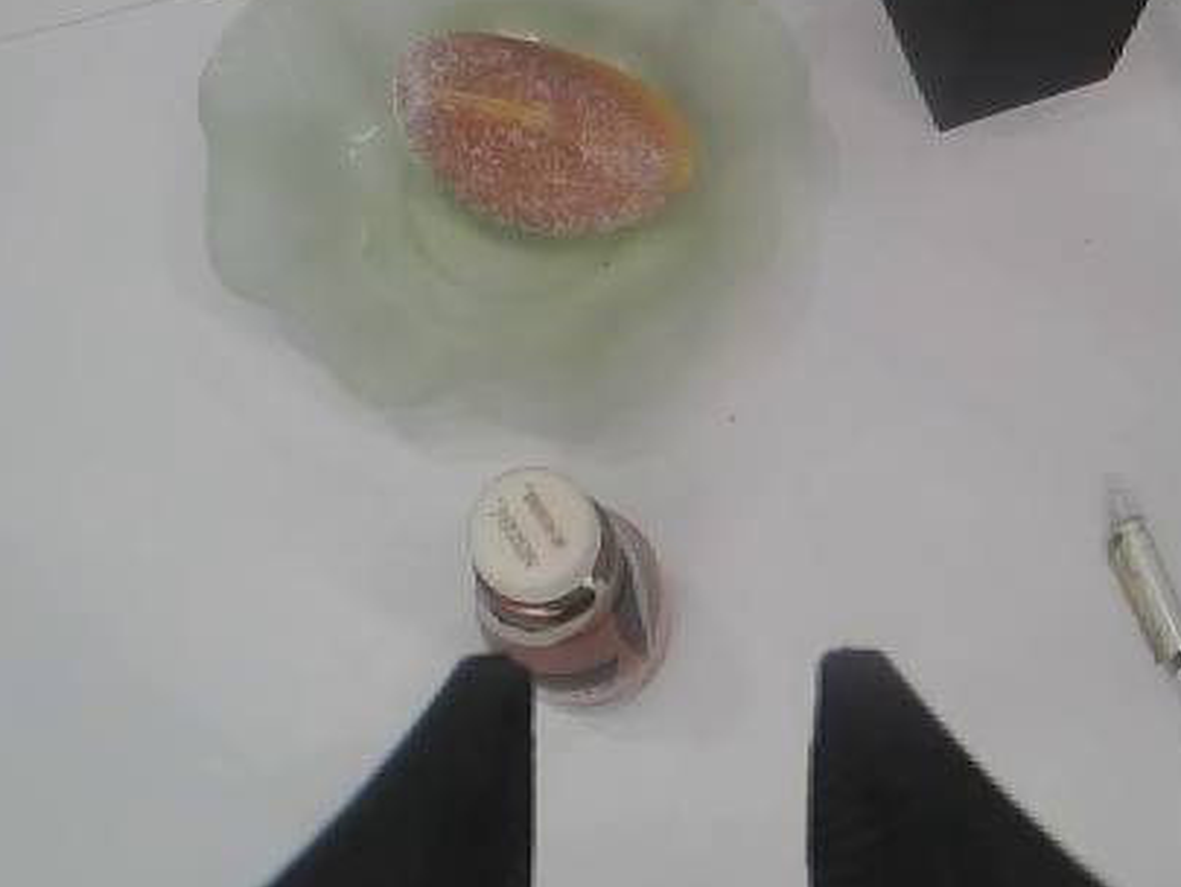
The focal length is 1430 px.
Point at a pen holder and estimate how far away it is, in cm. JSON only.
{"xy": [1001, 33], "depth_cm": 49.8}
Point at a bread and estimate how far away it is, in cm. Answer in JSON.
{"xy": [540, 135], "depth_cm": 49.9}
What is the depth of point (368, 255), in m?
0.54
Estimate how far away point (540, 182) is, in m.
0.51
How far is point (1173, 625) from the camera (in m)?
0.48
